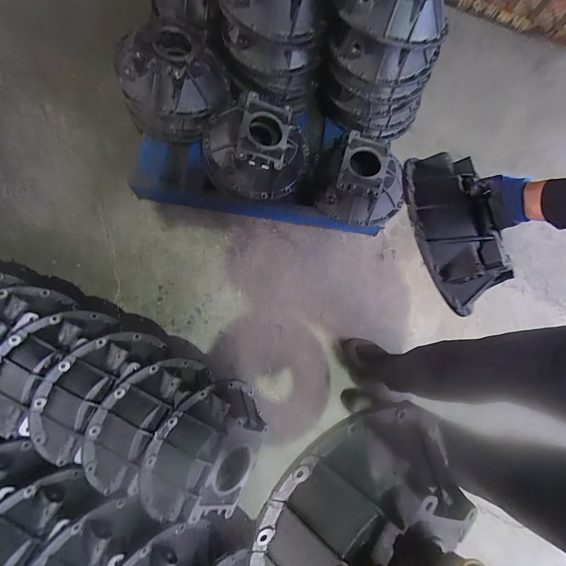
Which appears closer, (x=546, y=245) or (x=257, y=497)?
(x=257, y=497)

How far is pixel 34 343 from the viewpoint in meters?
0.853

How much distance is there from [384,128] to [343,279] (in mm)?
648

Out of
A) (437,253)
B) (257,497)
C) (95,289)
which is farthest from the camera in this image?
(95,289)

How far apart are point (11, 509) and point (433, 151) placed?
212.8 centimetres

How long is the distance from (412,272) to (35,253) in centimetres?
142.6

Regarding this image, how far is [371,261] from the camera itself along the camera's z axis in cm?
129.6

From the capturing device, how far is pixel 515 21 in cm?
166.8

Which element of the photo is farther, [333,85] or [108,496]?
[333,85]

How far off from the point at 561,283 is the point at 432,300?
580 mm

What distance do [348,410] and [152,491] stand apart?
0.631 metres

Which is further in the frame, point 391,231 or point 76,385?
point 391,231

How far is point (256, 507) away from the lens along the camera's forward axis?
1027 mm

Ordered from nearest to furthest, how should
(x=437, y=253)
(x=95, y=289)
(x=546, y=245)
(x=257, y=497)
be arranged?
(x=437, y=253) < (x=257, y=497) < (x=95, y=289) < (x=546, y=245)

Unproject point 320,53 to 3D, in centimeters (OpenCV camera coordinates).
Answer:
(13.9, -82.4, 110.2)

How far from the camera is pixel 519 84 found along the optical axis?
169.7 cm

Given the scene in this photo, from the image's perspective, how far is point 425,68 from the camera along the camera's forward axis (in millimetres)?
1041

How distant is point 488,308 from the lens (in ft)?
4.265

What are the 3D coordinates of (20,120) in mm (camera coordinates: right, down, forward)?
(-1030, -641, 1263)

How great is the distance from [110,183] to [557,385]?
145.3 cm

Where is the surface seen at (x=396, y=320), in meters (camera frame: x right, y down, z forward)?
(0.445, 0.144, 1.206)

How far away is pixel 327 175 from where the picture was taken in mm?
1174

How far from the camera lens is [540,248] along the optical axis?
51.70 inches
